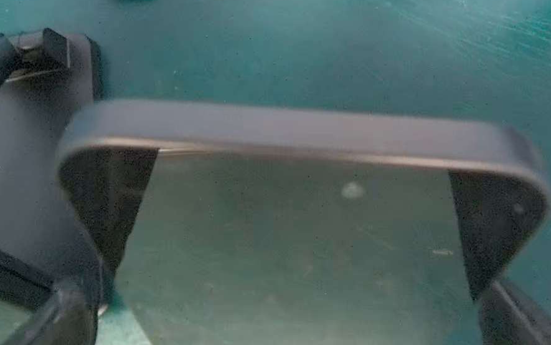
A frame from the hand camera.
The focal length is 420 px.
**Question:** The black folding stand at [12, 122] — depth?
**Answer:** 190 mm

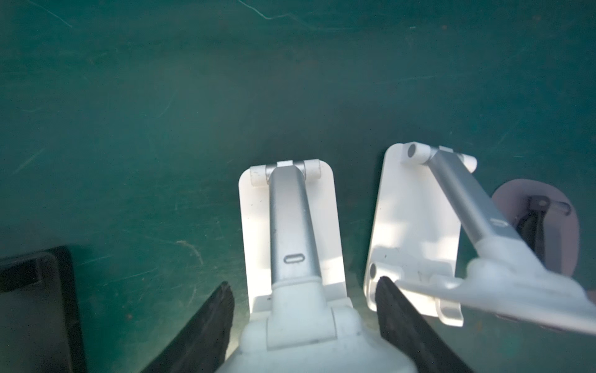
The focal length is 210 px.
**Question:** The spot at pixel [366, 208] — depth?
**Answer:** 159 mm

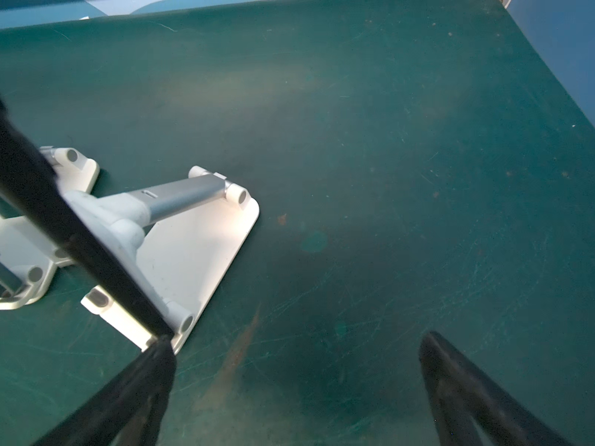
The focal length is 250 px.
**Question:** The white stand at [196, 239] — depth?
**Answer:** 180 mm

